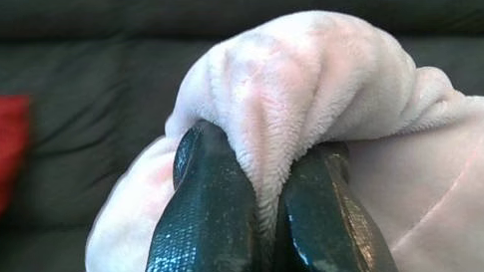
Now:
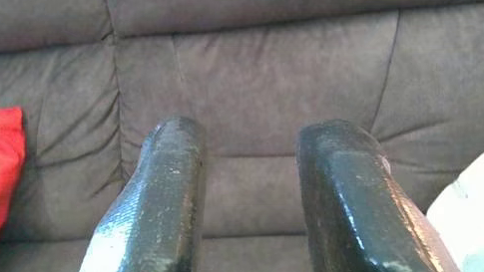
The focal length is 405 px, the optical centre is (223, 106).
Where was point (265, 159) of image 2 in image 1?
hidden
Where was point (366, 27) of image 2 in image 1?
hidden
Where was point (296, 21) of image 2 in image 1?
hidden
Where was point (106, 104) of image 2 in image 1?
[109, 98]
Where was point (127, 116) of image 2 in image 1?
[129, 111]
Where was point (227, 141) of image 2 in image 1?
hidden
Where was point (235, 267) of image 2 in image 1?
hidden
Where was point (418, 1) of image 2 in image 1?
[404, 28]
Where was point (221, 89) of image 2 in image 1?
hidden
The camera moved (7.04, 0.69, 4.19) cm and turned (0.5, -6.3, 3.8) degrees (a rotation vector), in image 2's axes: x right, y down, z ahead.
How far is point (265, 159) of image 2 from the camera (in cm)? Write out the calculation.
Same point in image 1: hidden, so can't triangulate
Estimated depth ≈ 58.5 cm
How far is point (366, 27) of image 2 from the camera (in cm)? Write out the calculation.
Same point in image 1: hidden, so can't triangulate
Estimated depth ≈ 55.3 cm
